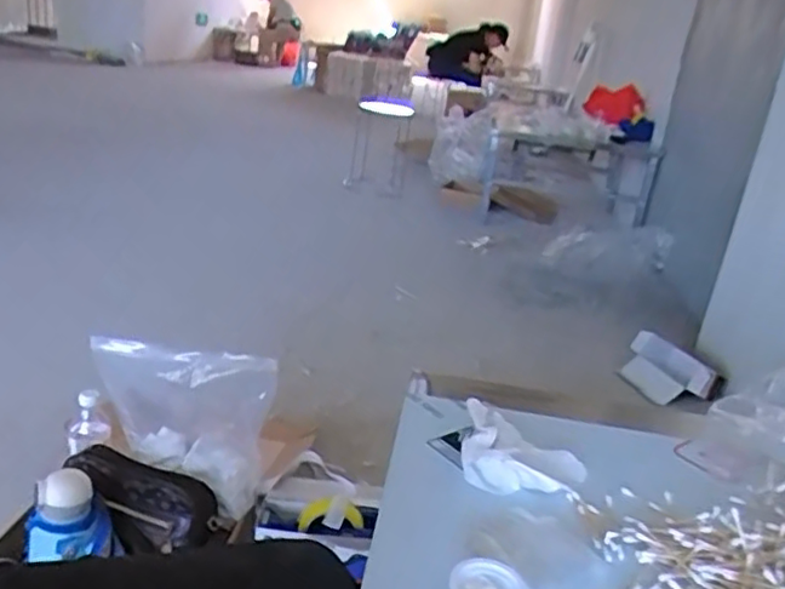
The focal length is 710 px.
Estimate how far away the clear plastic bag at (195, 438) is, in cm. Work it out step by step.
Opposite edges: (94, 362), (277, 362)
True size ~ 29.5 cm
Apparent size = 277 - 94 = 183 px
Depth = focal length * true size / apparent size = 710 * 29.5 / 183 = 114.5 cm
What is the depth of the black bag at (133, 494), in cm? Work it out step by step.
Opposite edges: (64, 461), (214, 517)
True size ~ 24.7 cm
Apparent size = sqrt((214 - 64)**2 + (517 - 461)**2) = 160 px
Depth = focal length * true size / apparent size = 710 * 24.7 / 160 = 109.6 cm
